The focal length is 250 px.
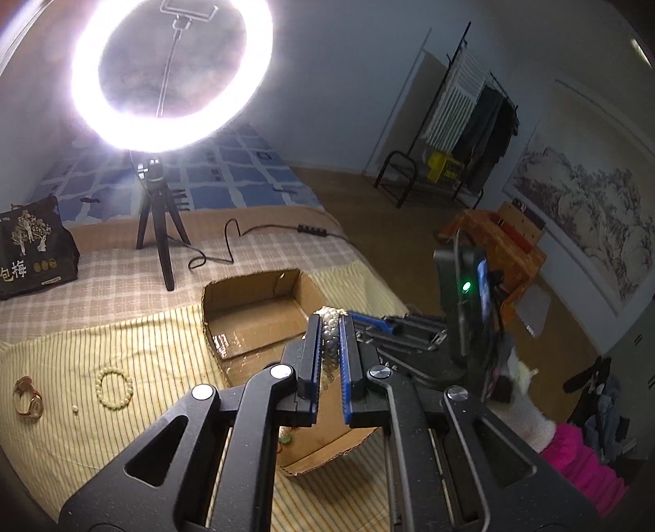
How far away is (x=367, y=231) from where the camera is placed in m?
1.430

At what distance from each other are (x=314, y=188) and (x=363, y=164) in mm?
723

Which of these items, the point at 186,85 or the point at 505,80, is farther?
the point at 505,80

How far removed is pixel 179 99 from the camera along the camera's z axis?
8.93 inches

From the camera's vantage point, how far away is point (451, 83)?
4.467 ft

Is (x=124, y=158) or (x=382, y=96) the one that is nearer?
(x=124, y=158)

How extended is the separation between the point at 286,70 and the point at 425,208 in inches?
62.81

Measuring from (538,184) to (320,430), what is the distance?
3369mm

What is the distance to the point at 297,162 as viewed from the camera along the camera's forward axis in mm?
1790

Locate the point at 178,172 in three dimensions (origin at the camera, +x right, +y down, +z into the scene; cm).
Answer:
(-46.6, -26.7, 65.3)

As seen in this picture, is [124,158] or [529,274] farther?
[529,274]

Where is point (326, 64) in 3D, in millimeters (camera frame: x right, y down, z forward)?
(-17, -1283, 1313)

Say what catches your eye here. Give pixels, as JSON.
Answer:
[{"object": "loose single bead", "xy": [74, 408]}]

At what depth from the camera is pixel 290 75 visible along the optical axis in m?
1.276

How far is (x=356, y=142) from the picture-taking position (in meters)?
1.901

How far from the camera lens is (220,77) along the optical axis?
23.5 centimetres

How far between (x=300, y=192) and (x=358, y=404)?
763mm

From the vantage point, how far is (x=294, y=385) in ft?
0.237
